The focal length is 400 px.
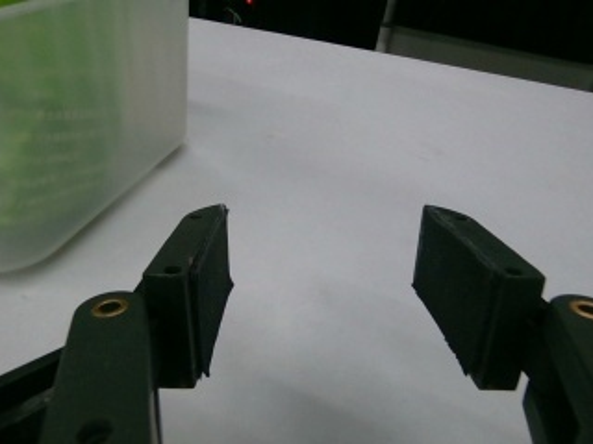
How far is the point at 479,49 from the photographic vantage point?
1.45 metres

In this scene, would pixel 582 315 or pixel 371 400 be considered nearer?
pixel 582 315

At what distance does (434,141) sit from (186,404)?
0.22 m

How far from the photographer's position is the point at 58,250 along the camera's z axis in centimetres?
16.4

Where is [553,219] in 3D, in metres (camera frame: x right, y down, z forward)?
(0.133, -0.001, 0.211)

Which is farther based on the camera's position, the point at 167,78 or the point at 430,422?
the point at 167,78

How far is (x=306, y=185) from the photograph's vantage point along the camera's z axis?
0.700 feet

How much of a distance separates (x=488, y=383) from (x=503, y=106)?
0.29 m

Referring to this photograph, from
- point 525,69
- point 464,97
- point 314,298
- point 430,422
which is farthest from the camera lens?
point 525,69

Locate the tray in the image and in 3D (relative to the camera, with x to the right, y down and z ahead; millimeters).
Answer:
(71, 139), at (-81, -30, 142)

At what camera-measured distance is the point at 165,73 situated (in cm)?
18.4

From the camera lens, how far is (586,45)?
131.6 cm

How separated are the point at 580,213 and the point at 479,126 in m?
0.10

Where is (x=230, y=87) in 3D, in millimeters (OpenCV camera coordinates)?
(-49, -100, 299)

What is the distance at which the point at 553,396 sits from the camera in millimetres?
66

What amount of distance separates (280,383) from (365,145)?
0.17m

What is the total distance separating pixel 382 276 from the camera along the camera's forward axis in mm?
170

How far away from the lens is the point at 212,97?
11.17 inches
